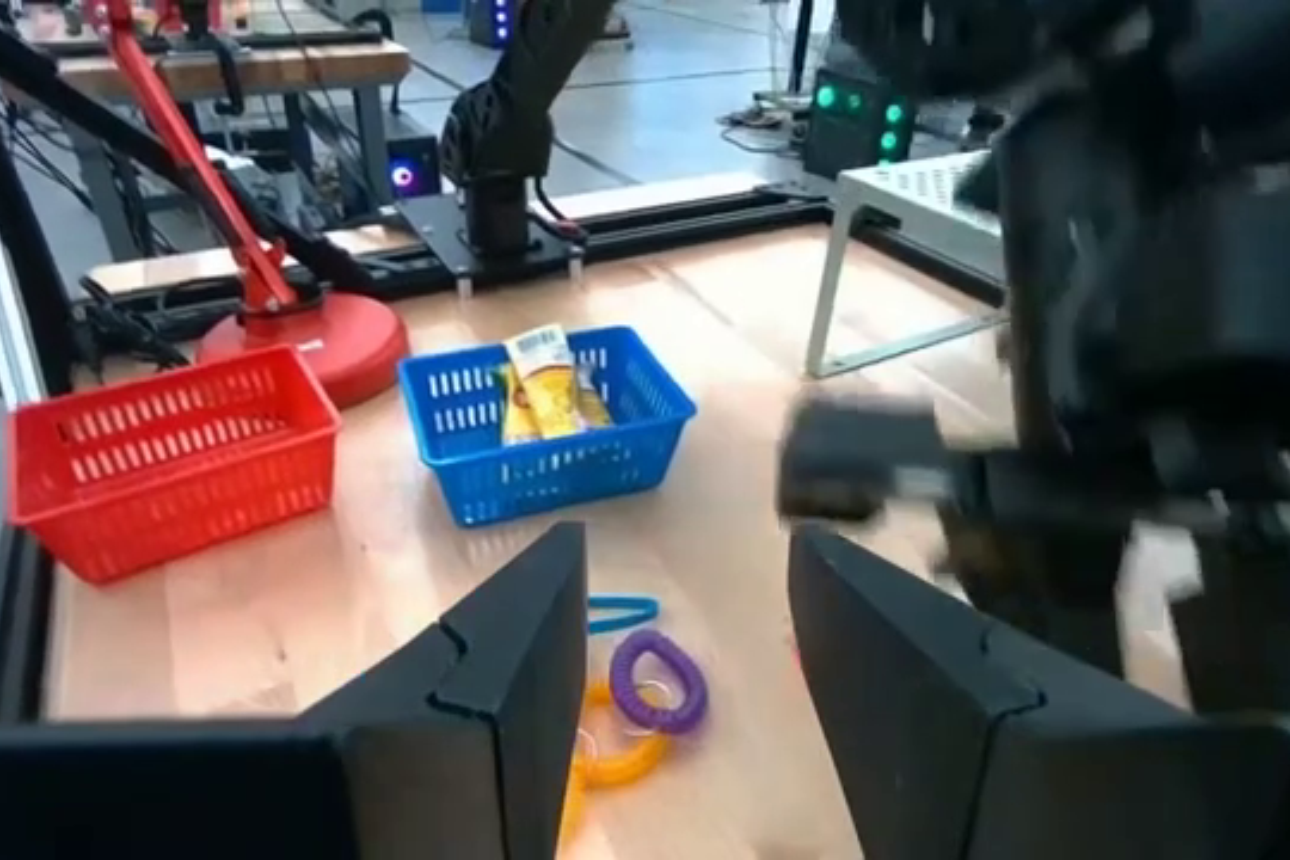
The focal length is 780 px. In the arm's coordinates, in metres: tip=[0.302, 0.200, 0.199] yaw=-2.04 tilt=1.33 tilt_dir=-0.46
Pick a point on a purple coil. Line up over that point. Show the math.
Purple coil: pixel (658, 682)
Going straight down, the gripper lands: below the image
Offset right in the image ~ 0.004 m
Offset up in the image ~ 0.143 m
Image right, in the arm's axes = (cos(yaw), sin(yaw)) = (cos(-2.04), sin(-2.04)) = (-0.452, -0.892)
Image up, in the arm's axes = (-sin(yaw), cos(yaw)) = (0.892, -0.452)
Move = offset right * image right + offset up * image up = 0.004 * (-0.452, -0.892) + 0.143 * (0.892, -0.452) = (0.126, -0.068) m
New position = tip + move = (0.302, 0.200) + (0.126, -0.068) = (0.428, 0.132) m
Length of the move = sqrt(0.126**2 + (-0.068)**2) = 0.143 m
Already lined up (within 0.02 m)? 0.143 >= 0.02, so no
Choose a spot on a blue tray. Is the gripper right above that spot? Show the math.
Blue tray: pixel (545, 452)
Going straight down, the gripper lands: below the image
Offset right in the image ~ -0.054 m
Offset up in the image ~ 0.254 m
Image right, in the arm's axes = (cos(yaw), sin(yaw)) = (cos(-2.04), sin(-2.04)) = (-0.452, -0.892)
Image up, in the arm's axes = (-sin(yaw), cos(yaw)) = (0.892, -0.452)
Move = offset right * image right + offset up * image up = -0.054 * (-0.452, -0.892) + 0.254 * (0.892, -0.452) = (0.251, -0.067) m
New position = tip + move = (0.302, 0.200) + (0.251, -0.067) = (0.553, 0.133) m
Length of the move = sqrt(0.251**2 + (-0.067)**2) = 0.260 m
Lined up (within 0.02 m)? 0.260 >= 0.02, so no
